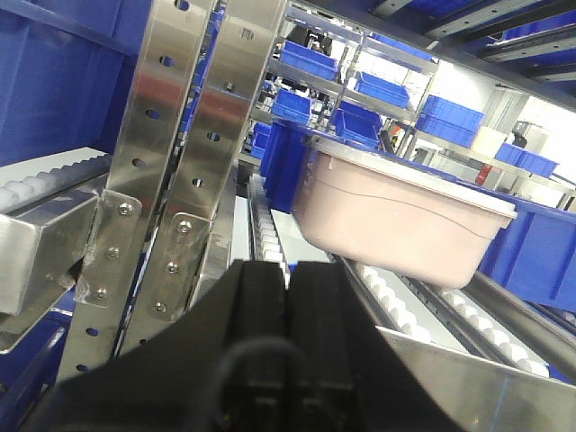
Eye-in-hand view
- Depth estimate for the white bin, please. I need it in m. Round it. Reply in plain English.
- From the viewpoint of this photo, the white bin is 0.61m away.
- how long is the white bin
I need it in m. Round it. Reply in plain English.
- The longest measurement of the white bin is around 0.30m.
